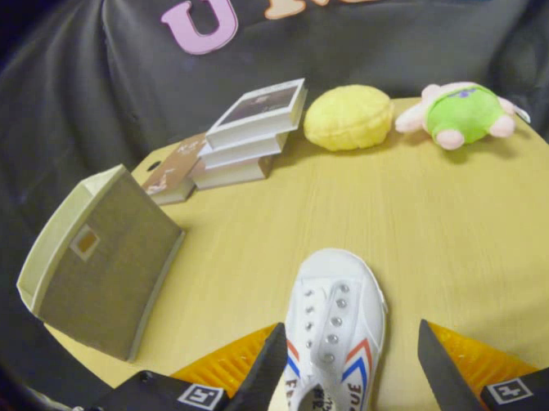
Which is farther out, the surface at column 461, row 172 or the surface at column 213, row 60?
the surface at column 213, row 60

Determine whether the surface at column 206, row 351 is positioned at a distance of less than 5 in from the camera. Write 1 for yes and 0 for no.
0

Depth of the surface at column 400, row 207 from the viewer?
approximately 12.8 in

